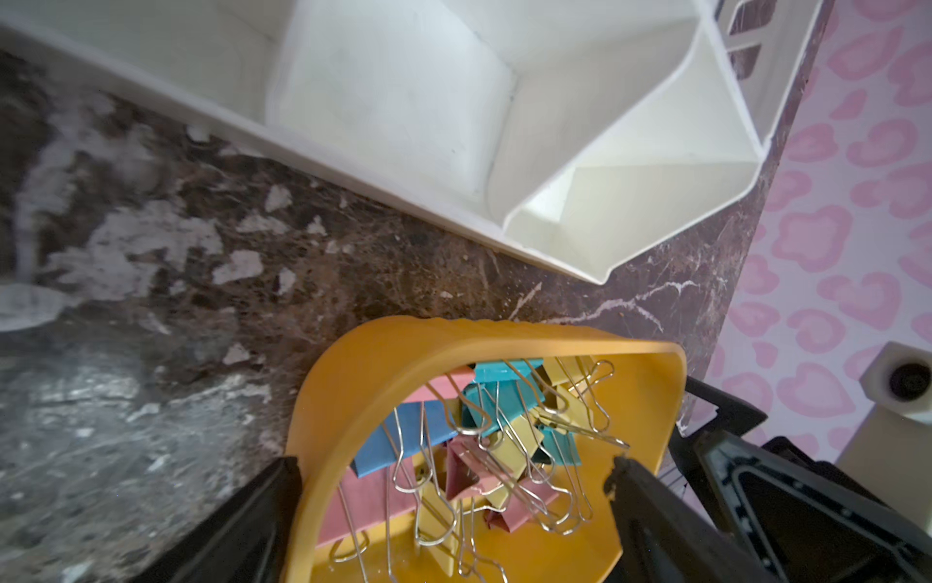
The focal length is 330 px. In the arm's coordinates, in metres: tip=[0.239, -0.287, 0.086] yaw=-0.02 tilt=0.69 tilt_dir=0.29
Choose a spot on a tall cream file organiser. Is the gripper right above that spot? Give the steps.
Tall cream file organiser: at (558, 126)
Spot straight below the gripper: (359, 375)
Error right in the picture ≈ 0.053 m
Error up in the picture ≈ 0.094 m
Picture right, in the arm's axes = (cos(yaw), sin(yaw)) = (cos(-0.02), sin(-0.02)) = (1.000, -0.020)
Picture up, in the arm's axes = (-sin(yaw), cos(yaw)) = (0.020, 1.000)
Move = error right * picture right + error up * picture up = 0.053 * (1.000, -0.020) + 0.094 * (0.020, 1.000) = (0.055, 0.093) m
New position = tip + move = (0.239, -0.287) + (0.055, 0.093) = (0.294, -0.194) m
Length of the move = sqrt(0.055^2 + 0.093^2) = 0.108 m
Lined up (within 0.02 m)? 0.108 >= 0.02, so no
